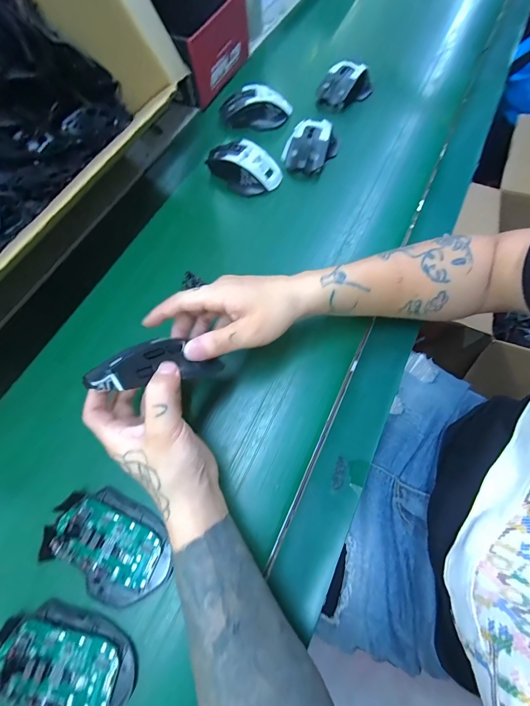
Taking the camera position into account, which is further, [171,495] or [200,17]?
[200,17]

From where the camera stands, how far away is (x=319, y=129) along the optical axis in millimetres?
431

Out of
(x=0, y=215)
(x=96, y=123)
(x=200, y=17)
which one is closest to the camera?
(x=0, y=215)

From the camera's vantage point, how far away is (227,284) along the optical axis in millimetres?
263

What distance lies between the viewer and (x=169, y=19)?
55.7 cm

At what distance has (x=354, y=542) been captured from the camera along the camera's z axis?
38.9 cm

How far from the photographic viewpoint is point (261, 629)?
0.20 meters

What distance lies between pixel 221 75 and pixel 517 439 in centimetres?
68.6

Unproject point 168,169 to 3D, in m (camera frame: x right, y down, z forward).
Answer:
(-0.180, -0.344, 0.556)

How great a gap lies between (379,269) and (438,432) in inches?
10.16

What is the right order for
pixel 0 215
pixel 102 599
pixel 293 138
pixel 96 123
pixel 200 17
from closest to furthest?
pixel 102 599 → pixel 0 215 → pixel 96 123 → pixel 293 138 → pixel 200 17

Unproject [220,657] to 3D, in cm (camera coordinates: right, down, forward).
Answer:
(-2.9, 19.5, 18.9)

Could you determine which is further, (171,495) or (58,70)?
(58,70)

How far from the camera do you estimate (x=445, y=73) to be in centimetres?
51.9

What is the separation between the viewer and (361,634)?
374mm

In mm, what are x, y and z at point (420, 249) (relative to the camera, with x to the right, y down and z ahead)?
(158, -105, 300)

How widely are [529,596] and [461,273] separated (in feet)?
0.84

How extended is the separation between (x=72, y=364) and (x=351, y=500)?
39.8cm

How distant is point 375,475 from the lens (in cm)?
41.6

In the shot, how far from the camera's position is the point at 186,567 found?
0.671 ft

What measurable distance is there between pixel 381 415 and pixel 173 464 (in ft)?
0.73

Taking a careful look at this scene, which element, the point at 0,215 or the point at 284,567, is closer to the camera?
the point at 284,567

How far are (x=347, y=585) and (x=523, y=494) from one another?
0.25 meters
